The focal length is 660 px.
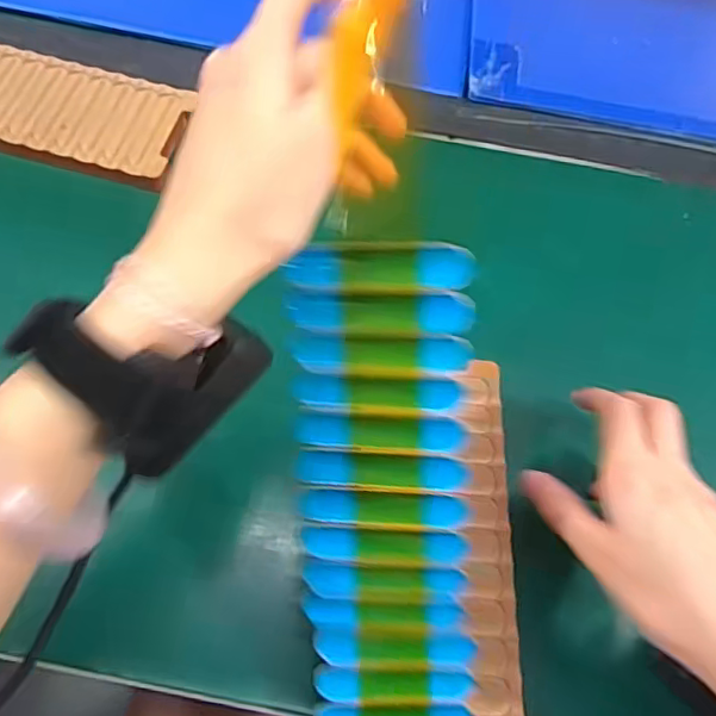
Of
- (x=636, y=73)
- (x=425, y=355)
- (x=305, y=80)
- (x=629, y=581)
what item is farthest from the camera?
(x=636, y=73)

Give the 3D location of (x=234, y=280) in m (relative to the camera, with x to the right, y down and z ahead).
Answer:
(-0.038, -0.024, 0.198)

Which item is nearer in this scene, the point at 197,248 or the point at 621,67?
the point at 197,248

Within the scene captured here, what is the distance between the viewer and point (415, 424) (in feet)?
0.79

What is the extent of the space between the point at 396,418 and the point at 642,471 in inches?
4.35

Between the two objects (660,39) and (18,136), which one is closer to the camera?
(18,136)

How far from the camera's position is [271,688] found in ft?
0.98

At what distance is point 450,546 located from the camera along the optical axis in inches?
10.08

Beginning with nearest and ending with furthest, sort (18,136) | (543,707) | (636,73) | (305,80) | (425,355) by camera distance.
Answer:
(305,80), (425,355), (543,707), (18,136), (636,73)

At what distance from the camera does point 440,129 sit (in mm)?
443

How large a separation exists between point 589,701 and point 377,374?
0.19 m

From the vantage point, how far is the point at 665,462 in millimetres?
282

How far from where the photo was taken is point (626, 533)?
0.866 ft

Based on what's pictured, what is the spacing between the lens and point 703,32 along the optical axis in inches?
20.55

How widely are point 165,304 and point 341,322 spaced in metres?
0.06

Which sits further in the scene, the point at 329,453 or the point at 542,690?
the point at 542,690

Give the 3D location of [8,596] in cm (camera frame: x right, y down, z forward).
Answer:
(-11.8, 8.0, 22.1)

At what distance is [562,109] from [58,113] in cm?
33.7

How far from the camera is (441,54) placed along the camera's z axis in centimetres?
47.2

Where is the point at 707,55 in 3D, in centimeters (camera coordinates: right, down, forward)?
(26.6, -23.3, 50.6)

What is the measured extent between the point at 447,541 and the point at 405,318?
90 mm

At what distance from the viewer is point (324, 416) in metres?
0.25

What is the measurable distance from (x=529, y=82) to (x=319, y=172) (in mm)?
327
